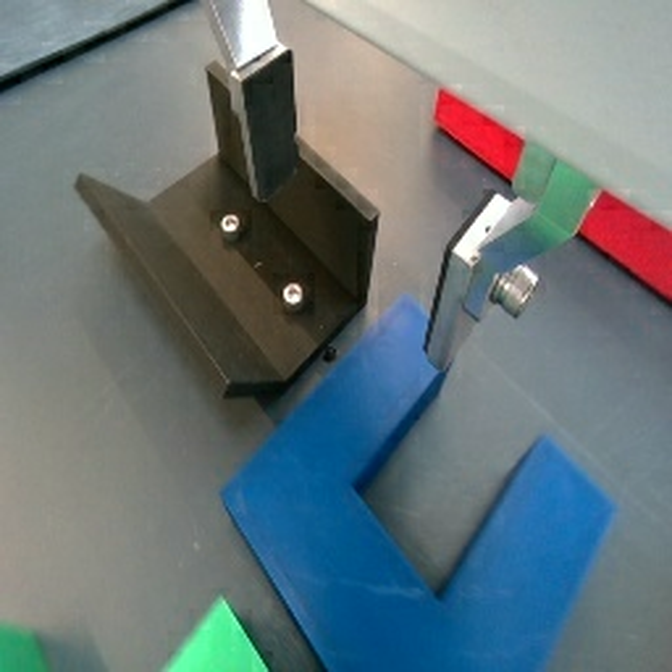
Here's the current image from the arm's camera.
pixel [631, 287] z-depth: 22.7 centimeters
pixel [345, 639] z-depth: 12.3 centimeters
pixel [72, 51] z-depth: 30.1 centimeters
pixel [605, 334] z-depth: 21.3 centimeters
